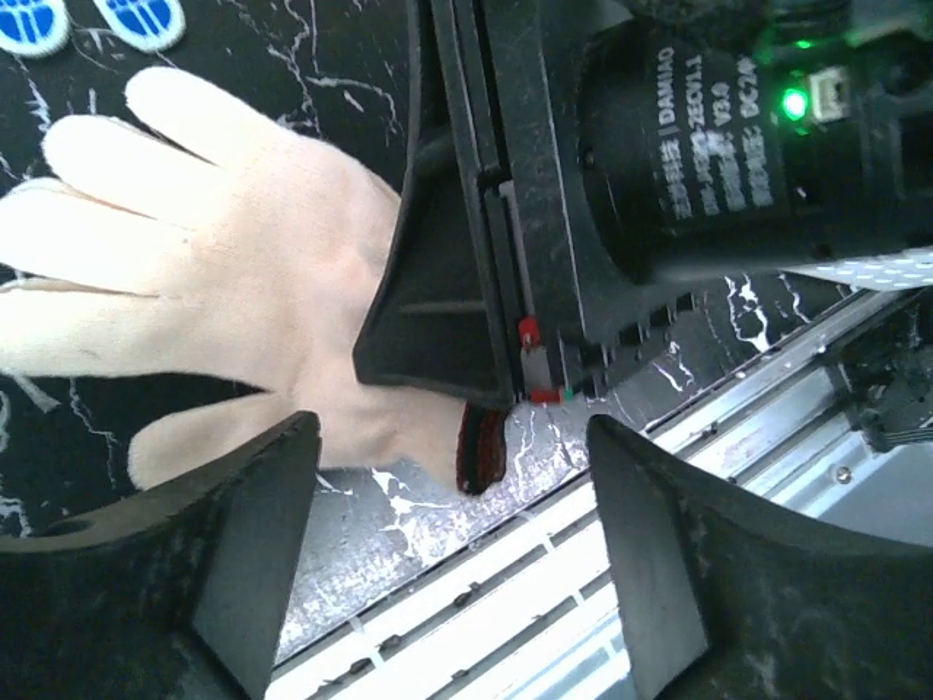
### Left or right: which way must the jaws travel to line up with the cream glove?
Going by the photo, left.

### How deep is the cream glove relative to the fingertips, in the gripper's pointing direction?
9 centimeters from the fingertips.

### Is the cuff positioned less than 3.2 centimeters from the arm's fingertips?
Yes.

